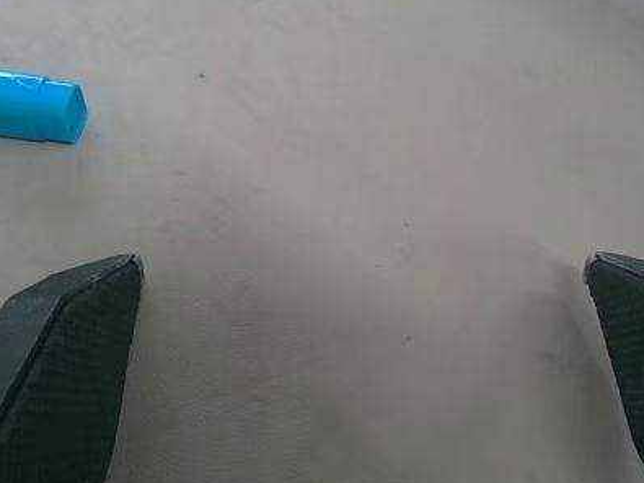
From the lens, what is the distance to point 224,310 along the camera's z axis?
0.334 ft

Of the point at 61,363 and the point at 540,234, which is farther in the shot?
the point at 540,234

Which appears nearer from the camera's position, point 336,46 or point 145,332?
point 145,332

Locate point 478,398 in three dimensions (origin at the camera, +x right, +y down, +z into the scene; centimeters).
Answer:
(2.4, 2.4, 9.8)

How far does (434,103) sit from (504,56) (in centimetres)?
2.3

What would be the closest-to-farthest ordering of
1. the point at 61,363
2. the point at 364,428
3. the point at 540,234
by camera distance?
the point at 61,363, the point at 364,428, the point at 540,234

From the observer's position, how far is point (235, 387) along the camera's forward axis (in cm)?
9.5

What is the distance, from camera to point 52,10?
13.1 cm

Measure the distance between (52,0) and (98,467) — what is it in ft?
0.33

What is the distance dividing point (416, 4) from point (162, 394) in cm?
10.2

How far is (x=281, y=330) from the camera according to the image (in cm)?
10.1

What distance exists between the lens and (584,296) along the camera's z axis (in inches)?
4.28

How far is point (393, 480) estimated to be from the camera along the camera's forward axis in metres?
0.09

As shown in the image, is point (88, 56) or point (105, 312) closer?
point (105, 312)

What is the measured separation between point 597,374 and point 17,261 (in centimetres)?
9.4

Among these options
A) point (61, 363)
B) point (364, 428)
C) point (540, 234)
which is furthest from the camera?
point (540, 234)

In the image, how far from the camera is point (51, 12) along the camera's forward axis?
0.13 m

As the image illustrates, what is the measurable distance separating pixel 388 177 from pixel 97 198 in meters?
0.05

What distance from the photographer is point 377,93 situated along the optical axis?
0.13 meters

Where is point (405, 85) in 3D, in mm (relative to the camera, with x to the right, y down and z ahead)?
(17, -32, 131)

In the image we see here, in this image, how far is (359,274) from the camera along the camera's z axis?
0.11 m

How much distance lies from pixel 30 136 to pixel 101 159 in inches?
0.50

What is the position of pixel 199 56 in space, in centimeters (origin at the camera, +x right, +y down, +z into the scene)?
(-2.5, -3.7, 12.9)
